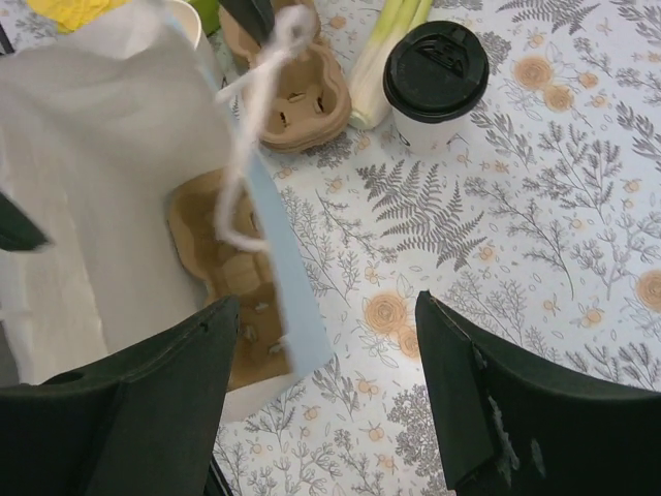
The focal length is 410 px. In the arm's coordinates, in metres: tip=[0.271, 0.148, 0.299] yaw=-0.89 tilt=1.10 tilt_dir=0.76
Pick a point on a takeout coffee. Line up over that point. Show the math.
Takeout coffee: at (437, 69)
Spot straight below the gripper: (369, 329)
Error right in the picture: about 0.067 m
Error up in the picture: about 0.213 m
Picture right, in the arm's axes = (cos(yaw), sin(yaw)) = (cos(-0.89), sin(-0.89)) = (0.629, -0.777)
Picture up, in the arm's axes = (-sin(yaw), cos(yaw)) = (0.777, 0.629)
Move = error right * picture right + error up * picture up = 0.067 * (0.629, -0.777) + 0.213 * (0.777, 0.629) = (0.208, 0.082) m
New position = tip + move = (0.271, 0.148) + (0.208, 0.082) = (0.479, 0.230) m
Distance to move = sqrt(0.208^2 + 0.082^2) = 0.224 m
Lined up to begin with (within 0.02 m)? 0.224 >= 0.02, so no
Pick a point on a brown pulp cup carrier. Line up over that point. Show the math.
Brown pulp cup carrier: at (230, 271)
Spot straight below the gripper: (369, 329)
Error right in the picture: about -0.131 m
Error up in the picture: about 0.055 m
Picture right, in the arm's axes = (cos(yaw), sin(yaw)) = (cos(-0.89), sin(-0.89)) = (0.629, -0.777)
Picture up, in the arm's axes = (-sin(yaw), cos(yaw)) = (0.777, 0.629)
Move = error right * picture right + error up * picture up = -0.131 * (0.629, -0.777) + 0.055 * (0.777, 0.629) = (-0.040, 0.136) m
New position = tip + move = (0.271, 0.148) + (-0.040, 0.136) = (0.231, 0.284) m
Distance to move = sqrt((-0.040)^2 + 0.136^2) = 0.142 m
Lined up to begin with (within 0.02 m)? 0.142 >= 0.02, so no
